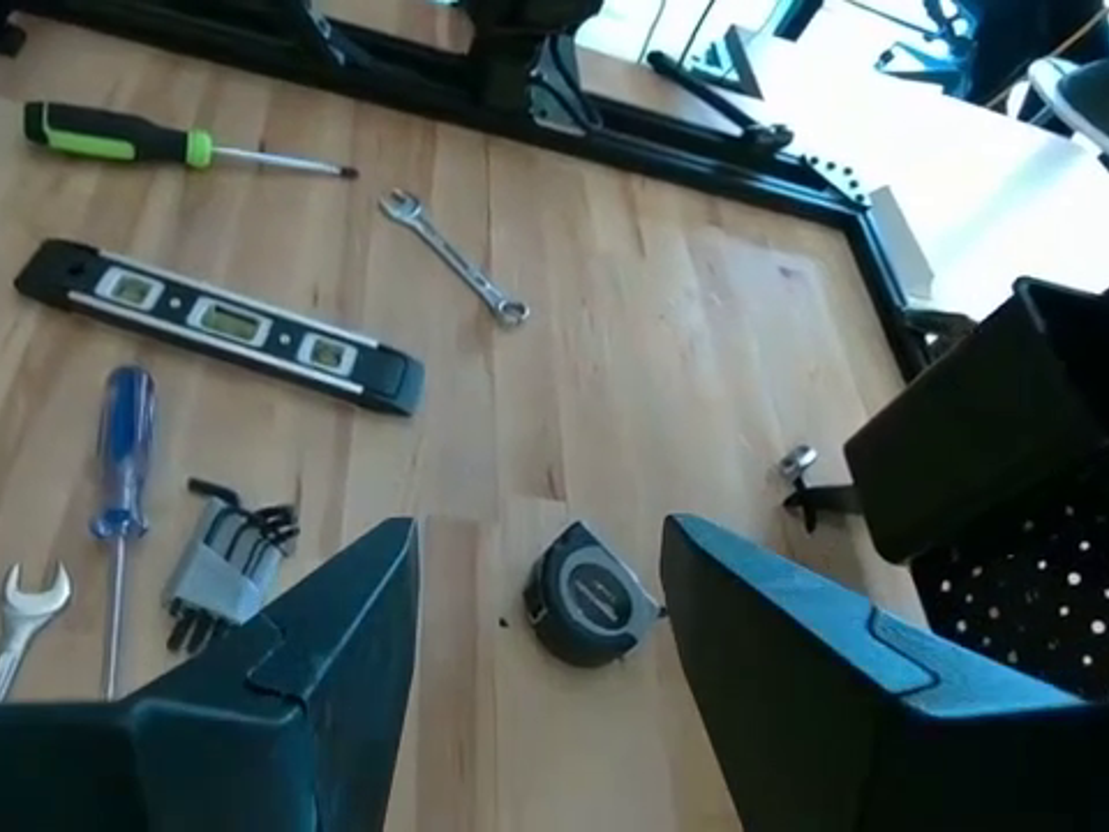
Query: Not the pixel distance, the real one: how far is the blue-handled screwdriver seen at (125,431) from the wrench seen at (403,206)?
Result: 26.6 cm
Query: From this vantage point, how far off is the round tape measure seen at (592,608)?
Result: 37.6 cm
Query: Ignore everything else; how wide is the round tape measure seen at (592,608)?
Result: 6.4 cm
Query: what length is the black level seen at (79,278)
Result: 22.9 cm
